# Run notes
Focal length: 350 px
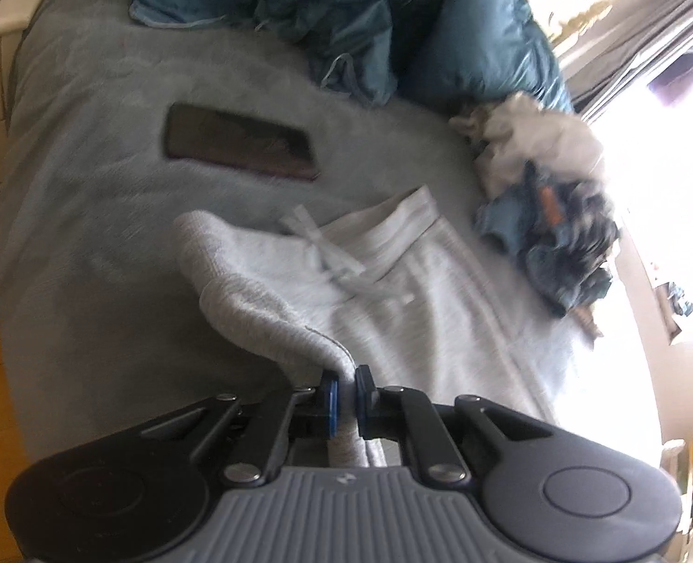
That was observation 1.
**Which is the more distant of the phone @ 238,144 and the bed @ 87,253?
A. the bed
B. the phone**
B

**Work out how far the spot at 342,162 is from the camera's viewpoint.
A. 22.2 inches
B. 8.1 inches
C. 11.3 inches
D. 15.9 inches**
D

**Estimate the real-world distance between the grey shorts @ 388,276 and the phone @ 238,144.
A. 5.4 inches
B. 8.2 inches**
B

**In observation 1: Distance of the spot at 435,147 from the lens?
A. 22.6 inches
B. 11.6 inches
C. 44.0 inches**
A

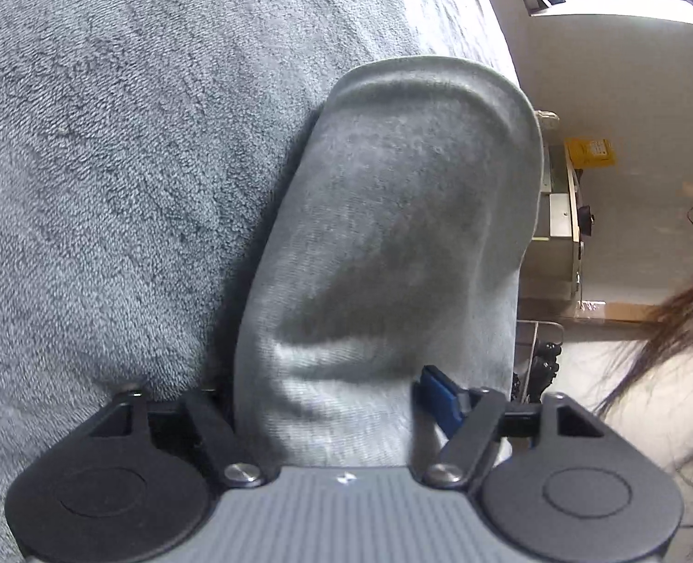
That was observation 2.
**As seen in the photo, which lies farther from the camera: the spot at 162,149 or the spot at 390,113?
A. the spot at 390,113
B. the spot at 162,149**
A

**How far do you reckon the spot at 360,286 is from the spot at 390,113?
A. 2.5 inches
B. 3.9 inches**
A

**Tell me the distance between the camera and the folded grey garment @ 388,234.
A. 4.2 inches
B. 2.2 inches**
A

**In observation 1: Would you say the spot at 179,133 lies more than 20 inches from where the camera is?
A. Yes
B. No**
B

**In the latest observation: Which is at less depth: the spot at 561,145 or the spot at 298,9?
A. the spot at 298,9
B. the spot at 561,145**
A

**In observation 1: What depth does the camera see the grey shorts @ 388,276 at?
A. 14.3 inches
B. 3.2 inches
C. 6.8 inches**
A

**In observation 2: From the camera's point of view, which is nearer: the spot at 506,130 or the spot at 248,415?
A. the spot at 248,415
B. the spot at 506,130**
A

